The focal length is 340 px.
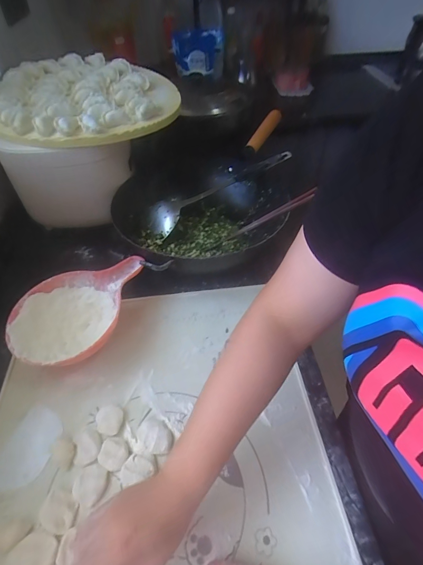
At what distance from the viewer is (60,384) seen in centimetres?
49.3

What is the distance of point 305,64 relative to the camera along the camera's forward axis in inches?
52.42

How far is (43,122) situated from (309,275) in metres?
0.54

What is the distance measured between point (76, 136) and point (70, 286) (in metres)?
0.25

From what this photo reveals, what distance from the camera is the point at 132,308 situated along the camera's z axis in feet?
1.94

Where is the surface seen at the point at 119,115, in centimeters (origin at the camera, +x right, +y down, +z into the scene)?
(-16.6, -30.2, 60.7)

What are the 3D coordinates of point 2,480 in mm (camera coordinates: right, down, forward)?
(-256, 243, 411)

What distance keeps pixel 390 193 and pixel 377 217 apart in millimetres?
64

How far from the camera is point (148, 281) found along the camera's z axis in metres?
0.57

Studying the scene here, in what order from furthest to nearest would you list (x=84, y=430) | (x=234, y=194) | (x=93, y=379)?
(x=234, y=194), (x=93, y=379), (x=84, y=430)

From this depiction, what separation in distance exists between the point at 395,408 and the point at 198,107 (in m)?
0.94

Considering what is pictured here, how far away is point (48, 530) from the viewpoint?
37.4 cm

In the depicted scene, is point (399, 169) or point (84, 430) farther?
point (399, 169)

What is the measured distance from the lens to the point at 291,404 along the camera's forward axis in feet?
1.51

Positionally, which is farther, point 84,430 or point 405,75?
point 405,75

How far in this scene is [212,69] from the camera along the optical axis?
122.4 centimetres

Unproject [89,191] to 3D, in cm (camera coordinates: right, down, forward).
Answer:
(-24.9, -18.4, 68.4)

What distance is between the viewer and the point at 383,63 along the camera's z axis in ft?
4.64

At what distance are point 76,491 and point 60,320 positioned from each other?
252 millimetres

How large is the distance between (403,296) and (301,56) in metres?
1.49

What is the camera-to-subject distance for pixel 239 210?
2.407ft

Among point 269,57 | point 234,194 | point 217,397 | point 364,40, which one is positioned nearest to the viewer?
point 217,397

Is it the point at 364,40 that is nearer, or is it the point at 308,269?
the point at 308,269
